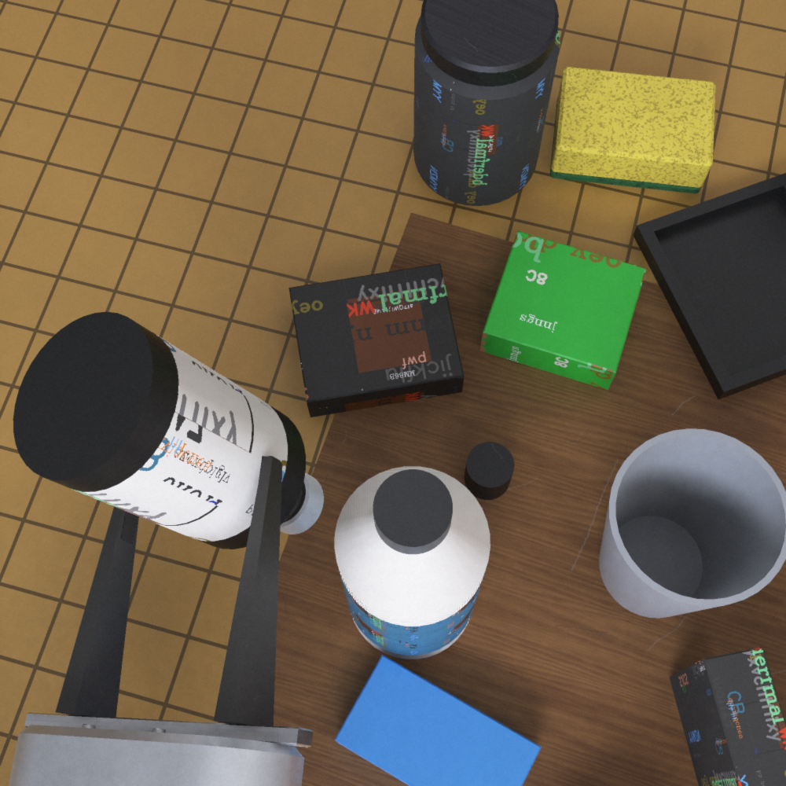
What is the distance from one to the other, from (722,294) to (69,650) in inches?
16.05

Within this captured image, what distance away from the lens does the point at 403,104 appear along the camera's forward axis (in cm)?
69.5

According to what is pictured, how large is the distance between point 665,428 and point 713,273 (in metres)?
0.099

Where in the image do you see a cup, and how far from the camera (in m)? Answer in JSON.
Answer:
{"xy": [692, 525], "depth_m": 0.586}

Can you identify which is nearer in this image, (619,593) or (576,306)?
(619,593)

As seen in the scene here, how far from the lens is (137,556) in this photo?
1.958 ft

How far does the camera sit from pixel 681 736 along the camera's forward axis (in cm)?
56.1

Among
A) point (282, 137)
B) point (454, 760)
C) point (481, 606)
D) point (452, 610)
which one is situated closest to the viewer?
point (452, 610)

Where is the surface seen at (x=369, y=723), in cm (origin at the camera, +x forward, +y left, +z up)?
(54.0, 1.2, -15.9)

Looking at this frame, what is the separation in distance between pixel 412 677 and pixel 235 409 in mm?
180

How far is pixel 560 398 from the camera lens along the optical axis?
62.5 cm

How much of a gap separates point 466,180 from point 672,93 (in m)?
0.135

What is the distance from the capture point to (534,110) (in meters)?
0.590

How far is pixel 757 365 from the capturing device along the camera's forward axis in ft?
2.059

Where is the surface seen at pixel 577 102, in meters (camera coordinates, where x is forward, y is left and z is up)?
(0.655, -0.107, 0.169)

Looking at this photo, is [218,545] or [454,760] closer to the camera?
[218,545]

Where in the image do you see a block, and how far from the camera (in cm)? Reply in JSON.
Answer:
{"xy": [431, 734], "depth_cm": 53.7}

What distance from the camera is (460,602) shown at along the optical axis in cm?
46.2

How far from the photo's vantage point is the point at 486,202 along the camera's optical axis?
0.659m
